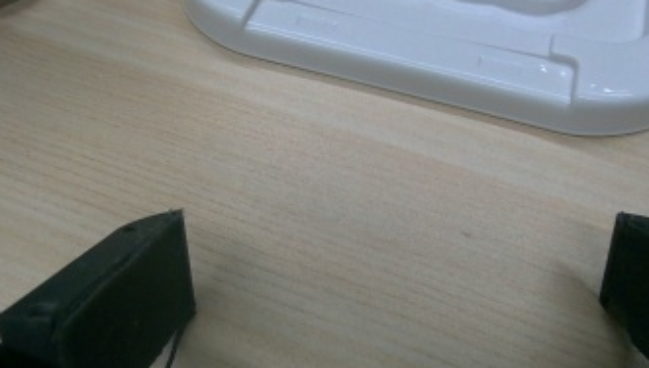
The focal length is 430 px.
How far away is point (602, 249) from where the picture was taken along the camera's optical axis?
9.6 centimetres

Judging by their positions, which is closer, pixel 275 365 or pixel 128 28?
pixel 275 365

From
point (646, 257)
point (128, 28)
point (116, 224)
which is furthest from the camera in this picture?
point (128, 28)

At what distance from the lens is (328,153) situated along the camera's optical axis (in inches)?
4.53

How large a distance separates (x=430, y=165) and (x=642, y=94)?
0.057 m

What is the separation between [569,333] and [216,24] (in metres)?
0.125

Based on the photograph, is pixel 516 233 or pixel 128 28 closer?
pixel 516 233

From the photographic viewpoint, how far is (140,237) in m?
0.070

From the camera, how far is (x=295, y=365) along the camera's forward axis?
0.294ft

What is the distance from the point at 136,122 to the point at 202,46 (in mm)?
33

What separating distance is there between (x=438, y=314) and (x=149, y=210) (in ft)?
0.245

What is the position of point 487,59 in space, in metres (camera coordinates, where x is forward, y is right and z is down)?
(0.114, 0.044, -0.034)

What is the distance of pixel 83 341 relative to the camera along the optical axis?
0.055 meters

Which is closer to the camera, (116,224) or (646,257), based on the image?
(646,257)

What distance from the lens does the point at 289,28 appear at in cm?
12.5

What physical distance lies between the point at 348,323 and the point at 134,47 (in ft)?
0.355

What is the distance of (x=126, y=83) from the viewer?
132 millimetres

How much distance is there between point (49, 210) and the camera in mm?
113

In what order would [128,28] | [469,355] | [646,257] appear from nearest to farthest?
[646,257]
[469,355]
[128,28]

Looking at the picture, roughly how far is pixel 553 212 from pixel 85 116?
0.427ft

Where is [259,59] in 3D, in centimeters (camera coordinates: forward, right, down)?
(13.3, -1.9, -3.8)

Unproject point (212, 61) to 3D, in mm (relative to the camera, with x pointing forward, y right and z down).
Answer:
(134, -34, -37)

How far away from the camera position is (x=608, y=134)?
110mm
